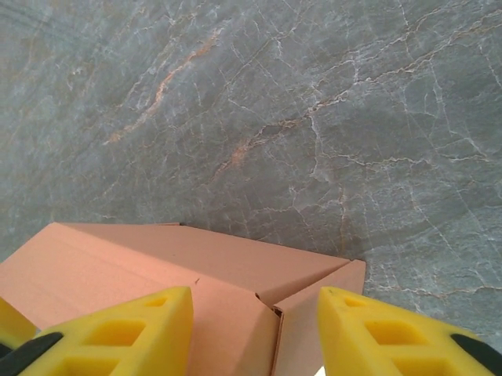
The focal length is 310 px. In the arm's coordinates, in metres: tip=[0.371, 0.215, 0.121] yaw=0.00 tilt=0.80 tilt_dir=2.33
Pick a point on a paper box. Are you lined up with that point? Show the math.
Paper box: pixel (255, 289)
Where the gripper would land if it went straight down: (255, 300)
Gap right in the picture ≈ -0.002 m
Gap up in the picture ≈ 0.002 m
Picture right, in the arm's axes = (cos(yaw), sin(yaw)) = (cos(0.00), sin(0.00)) = (1.000, 0.000)
Picture up, in the arm's axes = (-sin(yaw), cos(yaw)) = (0.000, 1.000)
Move = gap right × picture right + gap up × picture up = -0.002 × (1.000, 0.000) + 0.002 × (0.000, 1.000) = (-0.002, 0.002) m
Target = tip + move = (0.371, 0.215) + (-0.002, 0.002) = (0.369, 0.217) m
Distance to move = √((-0.002)² + 0.002²) = 0.003 m
Lined up (within 0.02 m)? 0.003 < 0.02, so yes
